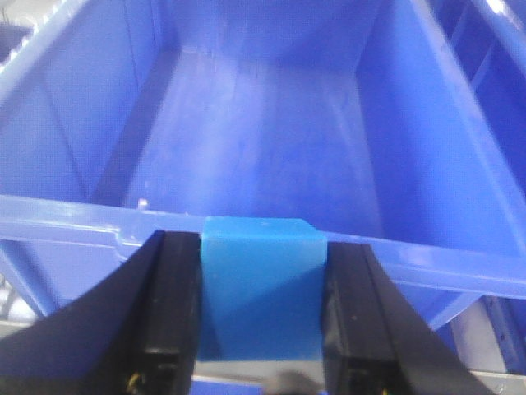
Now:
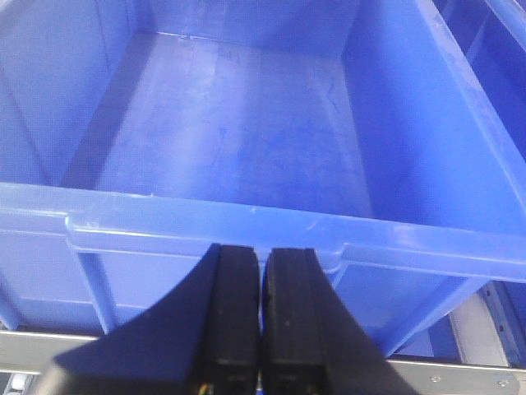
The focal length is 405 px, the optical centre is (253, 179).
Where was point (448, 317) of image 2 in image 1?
[448, 326]
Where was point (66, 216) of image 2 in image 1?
[116, 232]
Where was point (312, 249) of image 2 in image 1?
moved
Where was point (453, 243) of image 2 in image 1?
[448, 261]
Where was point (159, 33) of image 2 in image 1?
[182, 50]
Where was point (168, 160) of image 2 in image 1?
[191, 172]
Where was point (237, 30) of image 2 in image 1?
[255, 47]
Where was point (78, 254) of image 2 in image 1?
[121, 263]
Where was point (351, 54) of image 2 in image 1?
[364, 71]
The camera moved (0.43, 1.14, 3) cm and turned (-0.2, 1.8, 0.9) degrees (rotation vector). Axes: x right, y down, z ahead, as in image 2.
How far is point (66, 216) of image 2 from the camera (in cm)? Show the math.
In image 1: (116, 232)
Lens distortion: small
With the camera's turn undone = (116, 232) rotated by (0.2, -1.8, -0.9) degrees = (103, 233)
Disparity in x = 103 - 66 = 37 px
Pixels from centre = 103 - 253 = -150 px
Depth = (focal length * move right - pixels from centre * move ahead) / disparity = (405 * 0.43 - (-150) * 3) / 37 = (174.15 - (-450)) / 37 = 624.15 / 37 = 16.9 cm
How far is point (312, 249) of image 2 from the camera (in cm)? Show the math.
In image 1: it moved, so can't triangulate
Depth ~ 11.4 cm
